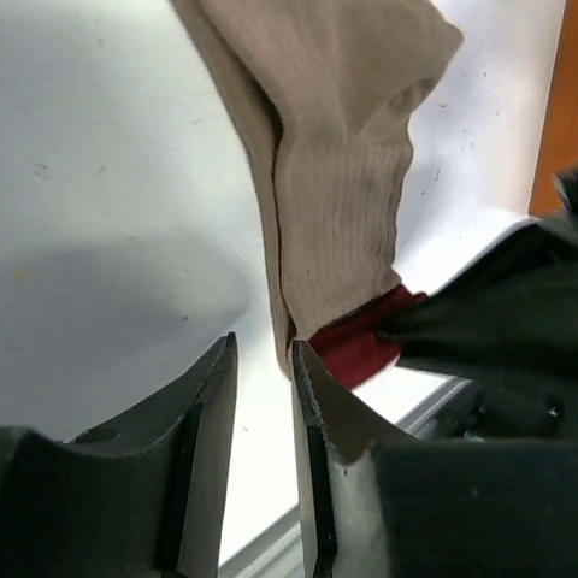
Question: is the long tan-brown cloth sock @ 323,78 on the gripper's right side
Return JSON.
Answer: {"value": true}

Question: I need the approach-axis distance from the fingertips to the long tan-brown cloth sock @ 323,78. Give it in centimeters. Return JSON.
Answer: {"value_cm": 7.0}

